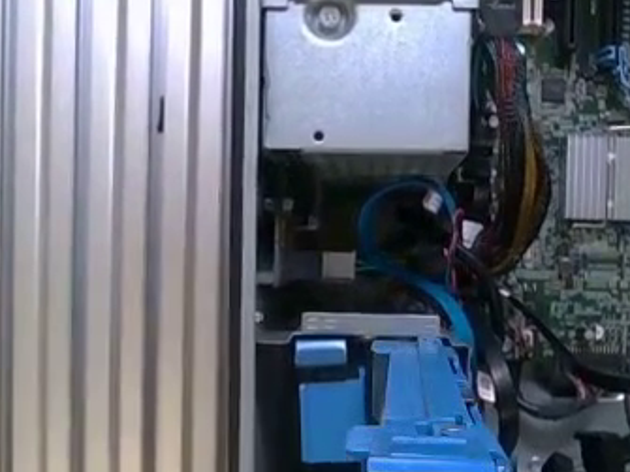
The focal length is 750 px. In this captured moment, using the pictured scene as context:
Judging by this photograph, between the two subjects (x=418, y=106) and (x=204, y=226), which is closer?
(x=418, y=106)

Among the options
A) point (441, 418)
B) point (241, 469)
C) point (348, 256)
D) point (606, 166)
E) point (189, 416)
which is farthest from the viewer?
point (189, 416)

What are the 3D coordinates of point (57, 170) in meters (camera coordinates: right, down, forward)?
(-0.135, -0.034, 0.403)

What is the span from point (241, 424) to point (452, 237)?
112 mm

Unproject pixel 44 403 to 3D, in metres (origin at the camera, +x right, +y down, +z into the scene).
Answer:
(-0.144, 0.090, 0.400)

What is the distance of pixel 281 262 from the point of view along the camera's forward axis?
0.252m

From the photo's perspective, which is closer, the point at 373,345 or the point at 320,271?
the point at 373,345

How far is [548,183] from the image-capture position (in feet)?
0.970

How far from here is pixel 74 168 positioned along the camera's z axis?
40.3 centimetres

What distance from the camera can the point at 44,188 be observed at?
0.404 metres

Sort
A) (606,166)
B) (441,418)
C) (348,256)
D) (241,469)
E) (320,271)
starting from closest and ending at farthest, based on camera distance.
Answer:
(441,418) < (241,469) < (320,271) < (348,256) < (606,166)

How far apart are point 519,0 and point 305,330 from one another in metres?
0.214

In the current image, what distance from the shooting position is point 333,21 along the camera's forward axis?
23.0 centimetres

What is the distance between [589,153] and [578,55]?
0.161ft

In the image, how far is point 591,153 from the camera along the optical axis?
35.6 cm

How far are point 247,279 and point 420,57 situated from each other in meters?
0.085

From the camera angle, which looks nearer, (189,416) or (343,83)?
(343,83)

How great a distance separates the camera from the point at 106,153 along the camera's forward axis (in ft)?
1.321

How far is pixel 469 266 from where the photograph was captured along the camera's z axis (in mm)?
289

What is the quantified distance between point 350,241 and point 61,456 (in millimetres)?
209

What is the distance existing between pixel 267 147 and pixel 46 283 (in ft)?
0.721

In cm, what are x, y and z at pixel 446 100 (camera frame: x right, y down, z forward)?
(4.0, -4.1, 22.6)

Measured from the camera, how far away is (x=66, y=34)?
0.407 meters
